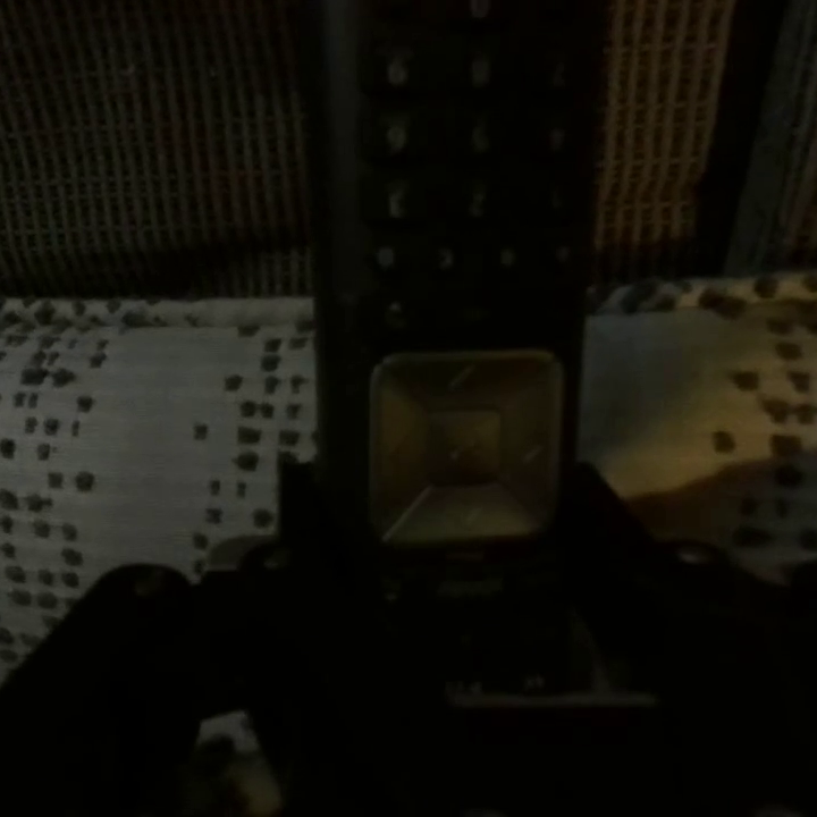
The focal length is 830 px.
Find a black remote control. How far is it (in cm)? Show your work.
Pixel: (451, 81)
Opposite edges: (314, 279), (584, 279)
Size in the image = 584 − 314 = 270 px
True size ≈ 4.4 cm
Depth = focal length × true size / size in the image = 830 × 4.4 / 270 = 13.5 cm
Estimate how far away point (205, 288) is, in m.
0.252
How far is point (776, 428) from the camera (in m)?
0.166
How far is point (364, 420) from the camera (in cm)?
13.8
